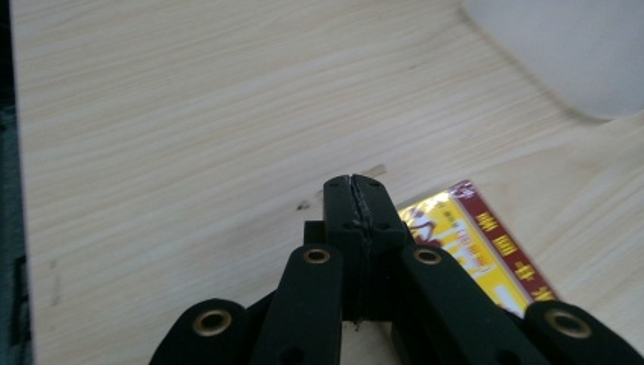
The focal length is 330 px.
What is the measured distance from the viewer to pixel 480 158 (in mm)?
174

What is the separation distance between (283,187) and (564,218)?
5.40 inches

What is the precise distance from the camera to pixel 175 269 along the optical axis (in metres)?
0.143

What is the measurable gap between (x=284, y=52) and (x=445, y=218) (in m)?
0.141

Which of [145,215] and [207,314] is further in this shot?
[145,215]

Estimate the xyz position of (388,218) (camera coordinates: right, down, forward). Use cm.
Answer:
(1.7, 0.9, 8.6)

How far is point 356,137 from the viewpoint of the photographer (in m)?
0.180

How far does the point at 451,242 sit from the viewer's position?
151 millimetres

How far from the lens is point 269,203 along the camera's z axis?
6.27 inches

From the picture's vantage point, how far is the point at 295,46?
0.214 meters

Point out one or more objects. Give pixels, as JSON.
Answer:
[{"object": "clear plastic container", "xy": [561, 46]}]

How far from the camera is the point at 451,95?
0.643ft

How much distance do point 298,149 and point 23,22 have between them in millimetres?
215

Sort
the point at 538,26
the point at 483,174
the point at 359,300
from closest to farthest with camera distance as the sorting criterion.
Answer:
1. the point at 359,300
2. the point at 483,174
3. the point at 538,26

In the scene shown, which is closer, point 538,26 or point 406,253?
point 406,253

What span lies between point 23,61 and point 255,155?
16.6 centimetres

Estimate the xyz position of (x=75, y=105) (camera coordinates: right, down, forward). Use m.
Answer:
(-0.142, -0.044, 0.188)

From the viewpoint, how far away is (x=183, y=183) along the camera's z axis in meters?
0.164
